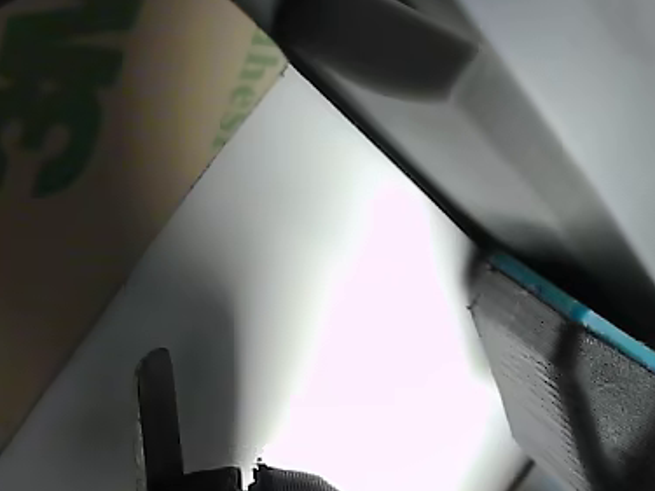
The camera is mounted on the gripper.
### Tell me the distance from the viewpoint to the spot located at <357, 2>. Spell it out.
twelve centimetres

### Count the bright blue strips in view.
There is one bright blue strip.

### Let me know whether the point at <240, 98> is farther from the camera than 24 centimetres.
no

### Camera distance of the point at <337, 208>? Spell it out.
thirteen centimetres

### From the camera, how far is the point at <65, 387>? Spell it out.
eleven centimetres

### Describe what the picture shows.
A close-up of a brightly lit white surface with tan material printed in green lettering on the left, a grey structure at the upper right, a rough grey block with a blue edge at the right, and dark gripper parts at the bottom.

